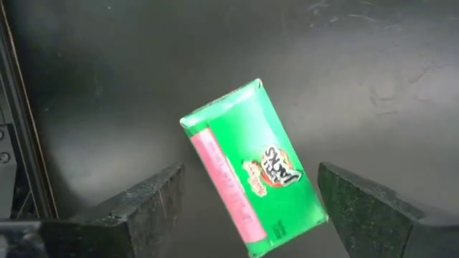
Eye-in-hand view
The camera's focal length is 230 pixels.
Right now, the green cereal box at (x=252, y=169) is 0.5 cm from the gripper tips.
